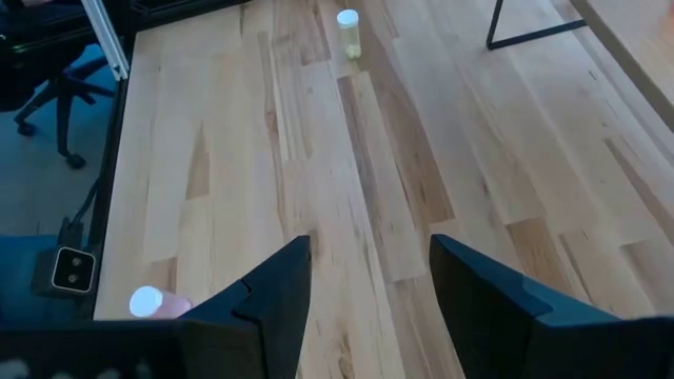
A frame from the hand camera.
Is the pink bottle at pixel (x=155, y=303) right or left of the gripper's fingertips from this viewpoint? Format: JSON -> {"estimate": "left"}
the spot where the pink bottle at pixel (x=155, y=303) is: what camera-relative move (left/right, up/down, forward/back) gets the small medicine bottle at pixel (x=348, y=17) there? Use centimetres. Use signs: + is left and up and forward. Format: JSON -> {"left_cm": 17.1, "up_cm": -31.7, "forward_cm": -12.7}
